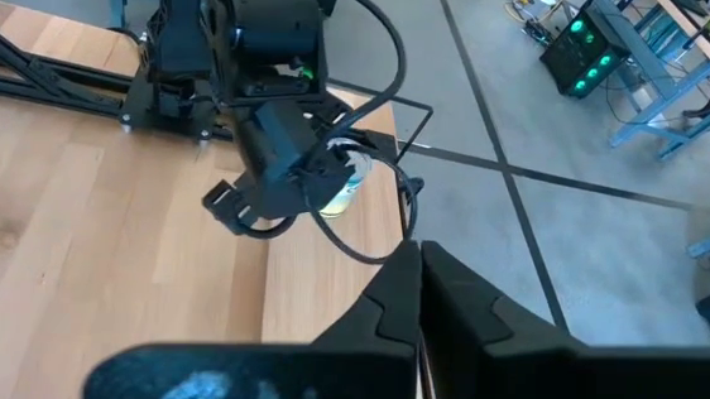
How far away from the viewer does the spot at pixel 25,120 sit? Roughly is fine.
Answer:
About 0.56 m.
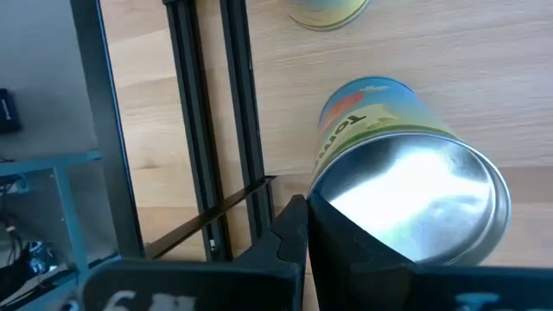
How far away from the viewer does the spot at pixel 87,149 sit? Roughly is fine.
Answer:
About 1.55 m.
